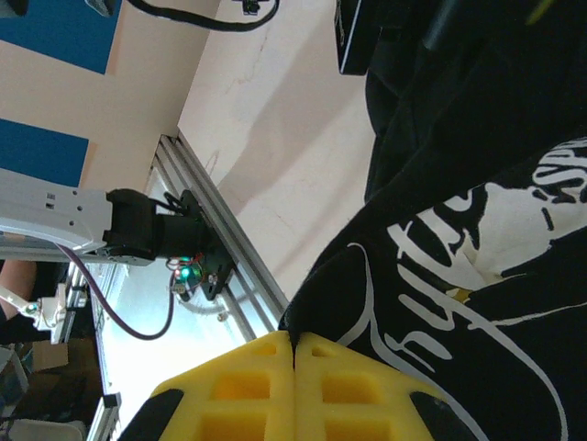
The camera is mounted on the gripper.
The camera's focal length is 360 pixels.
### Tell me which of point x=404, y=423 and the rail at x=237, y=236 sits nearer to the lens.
Between point x=404, y=423 and the rail at x=237, y=236, the lens is nearest to point x=404, y=423.

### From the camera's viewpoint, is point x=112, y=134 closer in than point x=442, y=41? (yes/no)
No.

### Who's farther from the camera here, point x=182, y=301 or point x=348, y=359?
Measured from the camera, the farther of point x=182, y=301 and point x=348, y=359 is point x=182, y=301.

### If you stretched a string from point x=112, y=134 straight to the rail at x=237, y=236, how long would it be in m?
The vector from point x=112, y=134 to the rail at x=237, y=236 has a length of 0.407 m.

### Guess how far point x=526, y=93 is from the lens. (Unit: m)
In this image, the depth of point x=526, y=93 is roughly 0.175 m.

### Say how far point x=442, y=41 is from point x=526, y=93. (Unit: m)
The estimated distance from point x=526, y=93 to point x=442, y=41 is 0.064 m.

